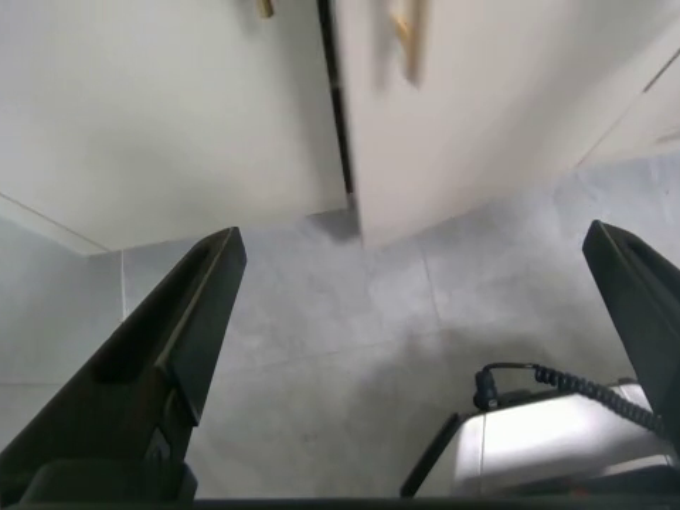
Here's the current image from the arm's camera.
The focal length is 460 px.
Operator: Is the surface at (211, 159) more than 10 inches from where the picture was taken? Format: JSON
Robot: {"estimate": true}
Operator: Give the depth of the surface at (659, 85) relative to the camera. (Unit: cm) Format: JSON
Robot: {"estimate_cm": 57.5}
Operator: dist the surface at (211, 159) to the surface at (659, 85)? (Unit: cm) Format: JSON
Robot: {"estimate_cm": 59.8}
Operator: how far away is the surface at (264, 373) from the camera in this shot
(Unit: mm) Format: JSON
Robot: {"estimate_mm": 825}
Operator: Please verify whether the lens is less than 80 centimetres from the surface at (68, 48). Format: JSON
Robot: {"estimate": true}
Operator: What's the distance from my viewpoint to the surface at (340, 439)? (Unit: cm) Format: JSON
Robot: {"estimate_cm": 79.2}
